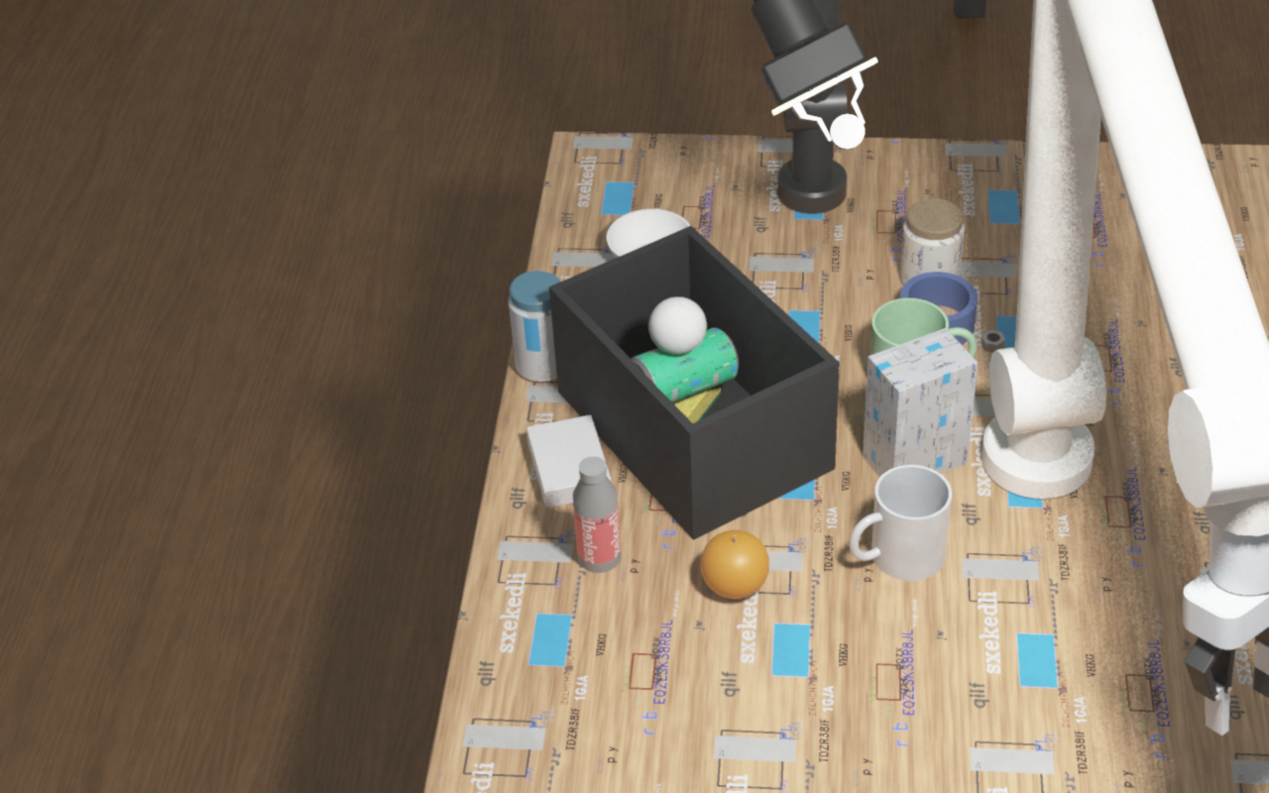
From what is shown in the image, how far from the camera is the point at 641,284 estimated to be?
2.434 meters

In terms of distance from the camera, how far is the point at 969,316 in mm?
2489

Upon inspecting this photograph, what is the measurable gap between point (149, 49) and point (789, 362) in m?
2.328

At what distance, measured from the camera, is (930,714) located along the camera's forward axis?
2.099m

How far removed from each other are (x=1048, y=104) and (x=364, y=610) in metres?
1.446

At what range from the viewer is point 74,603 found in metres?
3.089

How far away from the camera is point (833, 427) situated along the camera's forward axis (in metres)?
2.314

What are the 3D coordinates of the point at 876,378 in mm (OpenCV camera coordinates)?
(272, -21, 2266)

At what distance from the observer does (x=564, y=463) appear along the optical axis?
2350mm

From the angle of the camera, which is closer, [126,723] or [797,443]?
[797,443]

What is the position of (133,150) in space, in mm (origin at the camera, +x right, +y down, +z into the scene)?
(-981, -482, 3948)

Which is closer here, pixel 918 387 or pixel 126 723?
pixel 918 387

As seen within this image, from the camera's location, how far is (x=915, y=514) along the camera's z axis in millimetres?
2275

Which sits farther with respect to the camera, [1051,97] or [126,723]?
[126,723]

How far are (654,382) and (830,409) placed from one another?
206 millimetres

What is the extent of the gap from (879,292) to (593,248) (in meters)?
0.386

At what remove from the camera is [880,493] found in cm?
222.6
